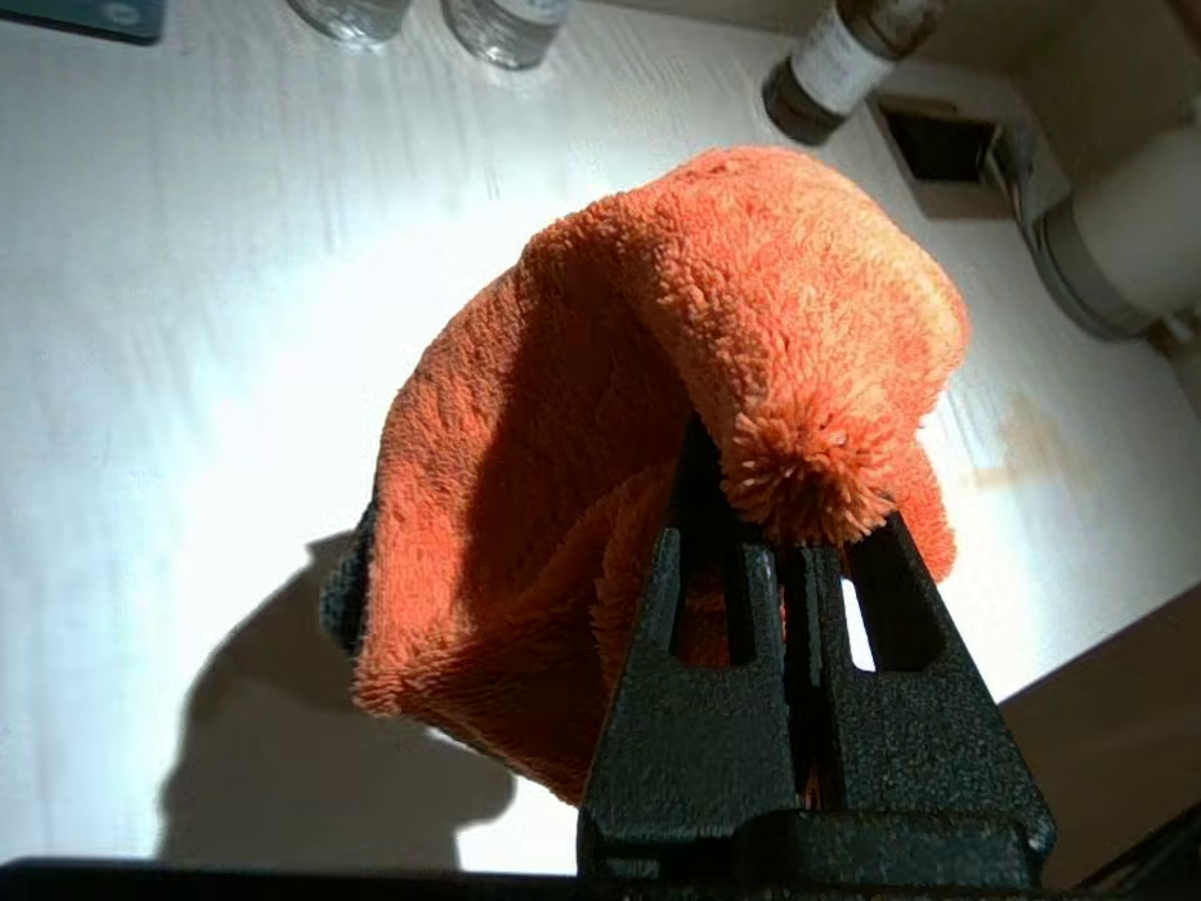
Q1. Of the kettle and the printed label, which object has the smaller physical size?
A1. the printed label

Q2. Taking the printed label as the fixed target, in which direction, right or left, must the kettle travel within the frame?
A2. left

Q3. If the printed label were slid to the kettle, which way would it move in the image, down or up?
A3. down

